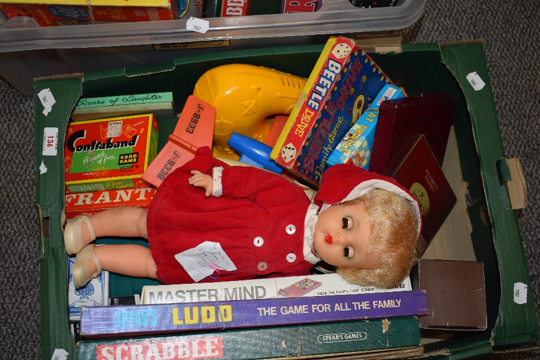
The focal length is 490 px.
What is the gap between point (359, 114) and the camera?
1011 millimetres

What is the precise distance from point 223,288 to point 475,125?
55cm

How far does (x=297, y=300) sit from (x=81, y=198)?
474mm

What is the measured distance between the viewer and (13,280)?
1.05 m

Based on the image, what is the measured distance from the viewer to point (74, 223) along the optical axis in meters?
0.87

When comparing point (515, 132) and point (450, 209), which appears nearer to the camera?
point (450, 209)

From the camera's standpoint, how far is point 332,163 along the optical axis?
948 millimetres

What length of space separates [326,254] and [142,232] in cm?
34

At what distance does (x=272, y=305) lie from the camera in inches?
28.1

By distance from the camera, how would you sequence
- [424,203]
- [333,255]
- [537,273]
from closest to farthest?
1. [333,255]
2. [424,203]
3. [537,273]

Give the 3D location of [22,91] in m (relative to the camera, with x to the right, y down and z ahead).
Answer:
(-0.56, -0.20, 1.10)

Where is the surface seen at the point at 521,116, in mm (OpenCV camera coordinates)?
(636, -162, 1242)

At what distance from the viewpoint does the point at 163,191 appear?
0.84m

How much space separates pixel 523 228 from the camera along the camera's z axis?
119cm

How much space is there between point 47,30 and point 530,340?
0.99 meters

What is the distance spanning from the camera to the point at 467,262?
34.5 inches

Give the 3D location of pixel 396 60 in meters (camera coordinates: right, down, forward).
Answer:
(0.26, -0.24, 1.00)

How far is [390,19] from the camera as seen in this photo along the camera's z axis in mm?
915

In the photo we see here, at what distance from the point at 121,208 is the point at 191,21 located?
14.2 inches

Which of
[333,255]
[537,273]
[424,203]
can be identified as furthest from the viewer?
[537,273]

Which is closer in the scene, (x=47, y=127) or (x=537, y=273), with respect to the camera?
(x=47, y=127)

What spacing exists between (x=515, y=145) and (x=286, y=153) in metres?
0.68
